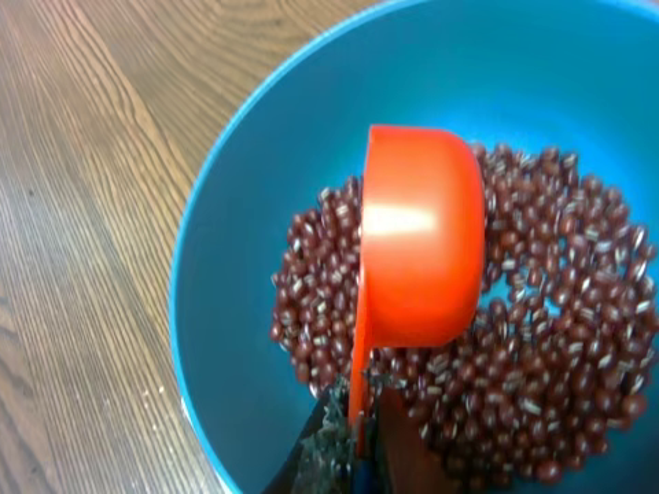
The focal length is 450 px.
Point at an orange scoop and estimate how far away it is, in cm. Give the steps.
Pixel: (422, 249)
Edges: (359, 274), (479, 282)
Apparent size = √((479 - 359)² + (282 - 274)²) = 120 px
Real size ≈ 2.9 cm
Depth = focal length · real size / apparent size = 450 · 2.9 / 120 = 10.9 cm
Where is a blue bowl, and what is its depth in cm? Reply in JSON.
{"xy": [599, 77], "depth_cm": 14.1}
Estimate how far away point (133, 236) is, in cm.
29.4
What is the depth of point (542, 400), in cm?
13.8
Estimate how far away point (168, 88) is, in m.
0.335
